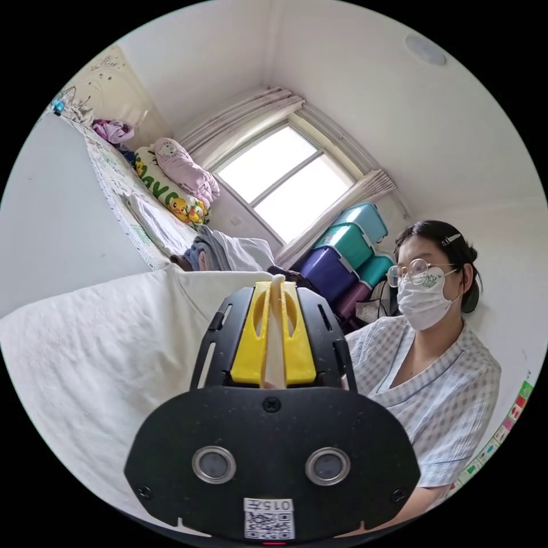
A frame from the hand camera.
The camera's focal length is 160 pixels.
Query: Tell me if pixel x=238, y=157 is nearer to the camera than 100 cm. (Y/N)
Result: N.
